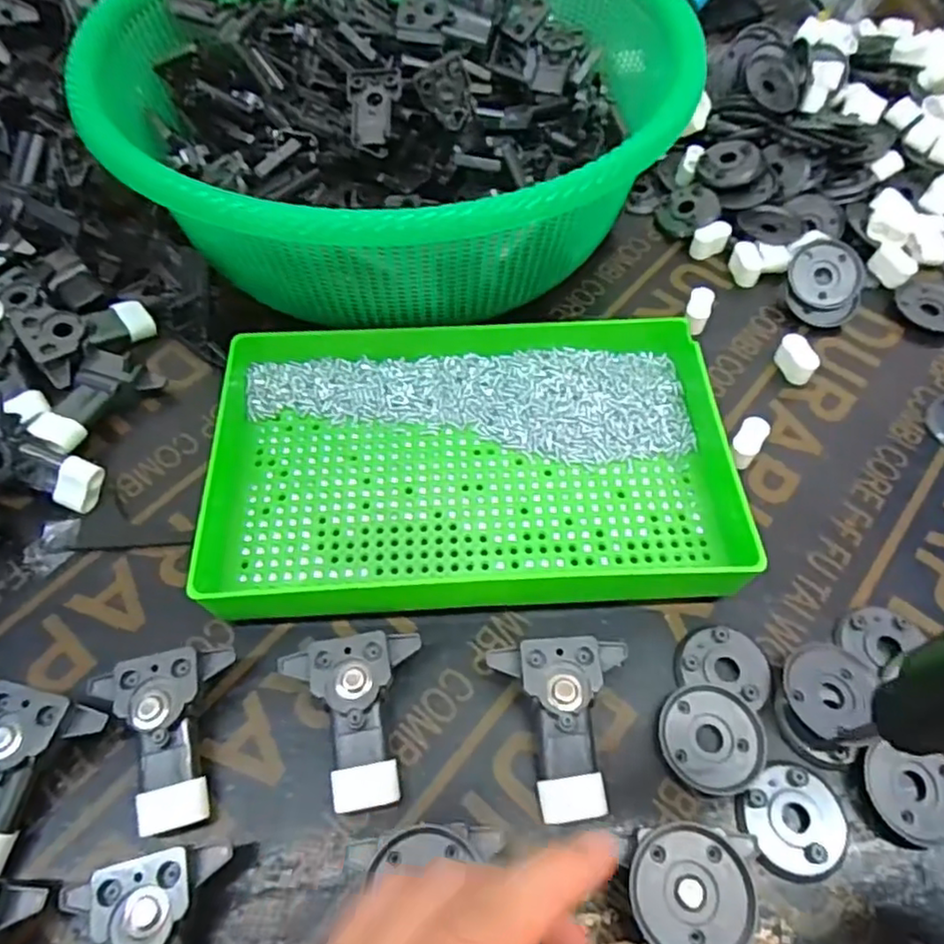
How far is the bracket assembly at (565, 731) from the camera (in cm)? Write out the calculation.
Edge pixels: (556, 637), (556, 825)
Physical span ≈ 7.7 cm
Span in the image = 825 - 637 = 188 px
Focal length ≈ 660 px
Distance = focal length · physical span / span in the image = 660 · 7.7 / 188 = 27.0 cm
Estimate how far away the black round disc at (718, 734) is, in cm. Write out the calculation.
Edge pixels: (710, 684), (710, 796)
Physical span ≈ 4.7 cm
Span in the image = 796 - 684 = 112 px
Distance = focal length · physical span / span in the image = 660 · 4.7 / 112 = 27.7 cm
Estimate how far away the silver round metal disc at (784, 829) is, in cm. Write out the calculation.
Edge pixels: (793, 763), (793, 881)
Physical span ≈ 4.7 cm
Span in the image = 881 - 763 = 118 px
Distance = focal length · physical span / span in the image = 660 · 4.7 / 118 = 26.3 cm
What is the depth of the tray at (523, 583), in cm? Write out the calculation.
Edge pixels: (191, 550), (754, 521)
Physical span ≈ 28.6 cm
Span in the image = √((754 - 191)² + (550 - 521)²) = 564 px
Distance = focal length · physical span / span in the image = 660 · 28.6 / 564 = 33.5 cm
